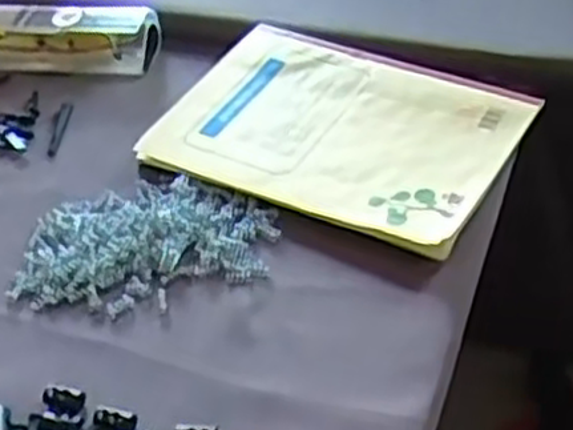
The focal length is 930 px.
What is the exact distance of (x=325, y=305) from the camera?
0.475 meters

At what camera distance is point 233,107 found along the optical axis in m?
0.595

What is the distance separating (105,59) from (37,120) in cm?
6.8

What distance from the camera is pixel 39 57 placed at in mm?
678

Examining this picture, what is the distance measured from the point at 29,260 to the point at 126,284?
0.203 feet

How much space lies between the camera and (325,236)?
509 millimetres

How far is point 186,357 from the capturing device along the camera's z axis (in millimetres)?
462

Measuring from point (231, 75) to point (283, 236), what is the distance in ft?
0.482

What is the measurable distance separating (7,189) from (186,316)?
169mm

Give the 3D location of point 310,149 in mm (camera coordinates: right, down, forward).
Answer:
(15, -39, 553)

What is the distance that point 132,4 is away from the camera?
68.3 cm

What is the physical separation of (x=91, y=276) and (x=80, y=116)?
0.164 meters

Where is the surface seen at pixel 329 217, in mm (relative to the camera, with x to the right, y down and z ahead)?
(24, 1, 508)

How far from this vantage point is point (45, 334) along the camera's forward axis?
484 mm

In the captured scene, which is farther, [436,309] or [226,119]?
[226,119]

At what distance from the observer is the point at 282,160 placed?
55.1 cm

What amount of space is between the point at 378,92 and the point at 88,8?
235 mm

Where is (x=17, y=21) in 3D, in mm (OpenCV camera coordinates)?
(-193, -139, 675)

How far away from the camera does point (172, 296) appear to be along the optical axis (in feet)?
1.620
